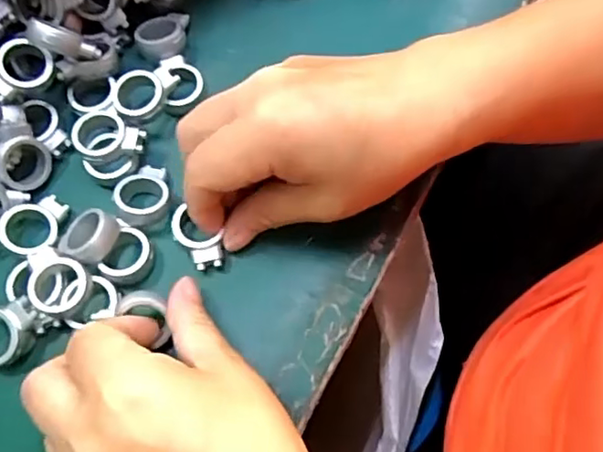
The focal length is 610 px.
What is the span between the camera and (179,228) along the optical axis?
11.14 inches

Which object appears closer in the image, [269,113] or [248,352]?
[269,113]

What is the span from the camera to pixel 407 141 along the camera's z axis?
0.24m

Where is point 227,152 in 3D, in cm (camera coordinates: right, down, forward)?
(-2.9, -2.9, 24.2)

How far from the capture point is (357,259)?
11.33 inches

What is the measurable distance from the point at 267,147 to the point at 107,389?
104 millimetres

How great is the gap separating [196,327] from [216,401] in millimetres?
48

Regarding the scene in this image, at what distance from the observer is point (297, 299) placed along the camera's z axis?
28.2 centimetres

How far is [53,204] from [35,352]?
0.230 ft

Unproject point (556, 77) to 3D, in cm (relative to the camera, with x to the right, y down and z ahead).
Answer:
(10.5, -6.1, 25.5)

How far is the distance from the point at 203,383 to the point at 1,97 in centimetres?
17.8

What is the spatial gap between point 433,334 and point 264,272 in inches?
6.96

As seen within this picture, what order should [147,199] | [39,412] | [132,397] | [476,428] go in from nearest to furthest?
[132,397]
[39,412]
[147,199]
[476,428]

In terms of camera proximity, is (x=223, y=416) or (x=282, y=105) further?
(x=282, y=105)

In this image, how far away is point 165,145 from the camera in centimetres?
31.4

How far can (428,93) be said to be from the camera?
245mm

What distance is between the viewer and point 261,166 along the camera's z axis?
24.1 centimetres

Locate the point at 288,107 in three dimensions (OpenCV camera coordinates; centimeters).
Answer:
(-0.5, -4.5, 23.5)

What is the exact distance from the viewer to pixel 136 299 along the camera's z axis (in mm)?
261

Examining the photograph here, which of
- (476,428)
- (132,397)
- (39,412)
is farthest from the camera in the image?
(476,428)

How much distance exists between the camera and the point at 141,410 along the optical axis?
198 millimetres

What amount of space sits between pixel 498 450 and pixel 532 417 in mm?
32

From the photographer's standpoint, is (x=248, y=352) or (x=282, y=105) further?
(x=248, y=352)
